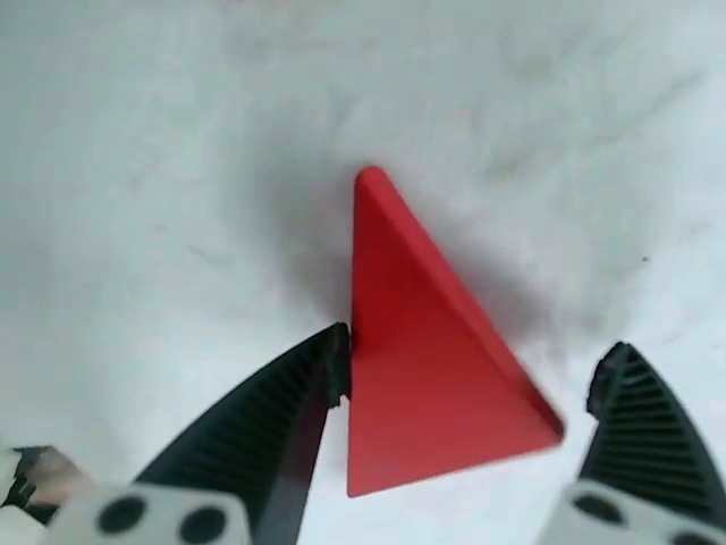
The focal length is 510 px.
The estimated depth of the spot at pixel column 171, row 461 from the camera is 0.086 meters.
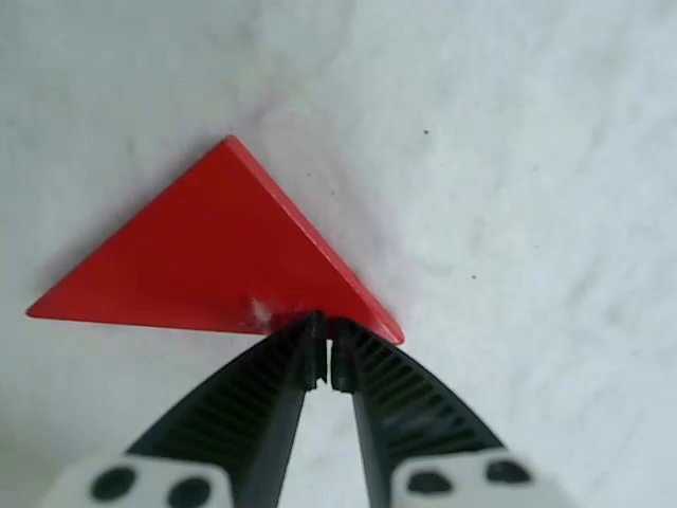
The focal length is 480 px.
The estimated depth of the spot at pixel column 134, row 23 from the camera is 0.106 meters.
